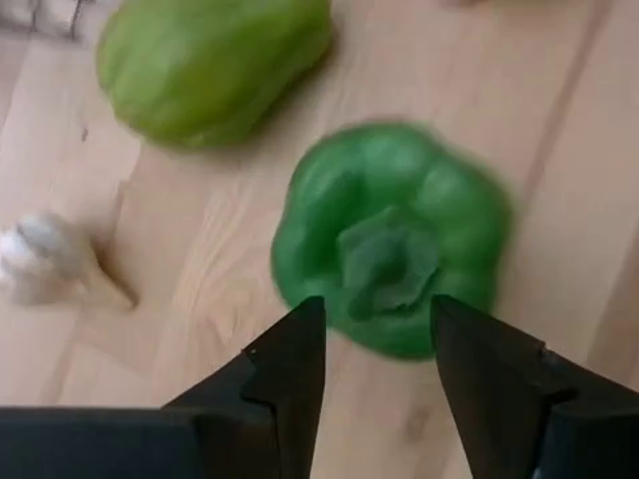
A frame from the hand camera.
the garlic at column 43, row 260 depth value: 7.8 inches
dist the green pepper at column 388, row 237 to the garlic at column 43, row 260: 6.5 inches
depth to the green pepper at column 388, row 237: 4.7 inches
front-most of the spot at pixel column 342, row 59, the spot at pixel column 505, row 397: the spot at pixel column 505, row 397
